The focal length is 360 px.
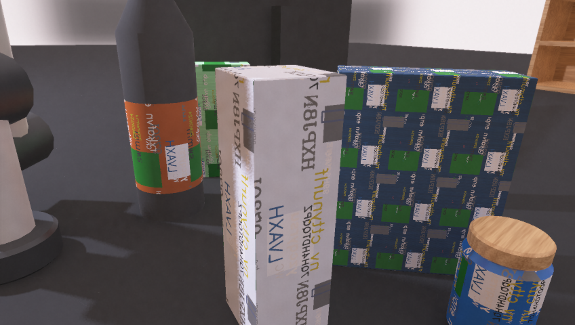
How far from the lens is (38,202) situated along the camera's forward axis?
513mm

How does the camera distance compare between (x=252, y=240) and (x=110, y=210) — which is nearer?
(x=252, y=240)

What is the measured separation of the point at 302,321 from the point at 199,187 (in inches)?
9.98

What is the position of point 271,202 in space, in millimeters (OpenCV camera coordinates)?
(-11, 27, 241)

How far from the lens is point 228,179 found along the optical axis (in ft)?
0.897

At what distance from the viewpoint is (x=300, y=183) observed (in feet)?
0.813

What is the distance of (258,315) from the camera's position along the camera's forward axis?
0.879 feet

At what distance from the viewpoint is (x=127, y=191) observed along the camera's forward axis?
55.4 cm

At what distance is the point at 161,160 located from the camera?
442mm

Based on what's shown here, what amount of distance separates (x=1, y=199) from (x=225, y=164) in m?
0.241

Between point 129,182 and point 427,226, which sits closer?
point 427,226

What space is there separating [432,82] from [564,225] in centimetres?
33.5

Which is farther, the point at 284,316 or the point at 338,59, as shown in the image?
the point at 338,59

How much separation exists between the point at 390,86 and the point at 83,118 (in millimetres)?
915

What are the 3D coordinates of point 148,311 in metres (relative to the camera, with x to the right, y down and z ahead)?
(-0.125, 0.134, 0.323)

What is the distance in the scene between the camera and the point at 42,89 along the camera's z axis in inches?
53.53

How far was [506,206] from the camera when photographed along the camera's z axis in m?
0.533
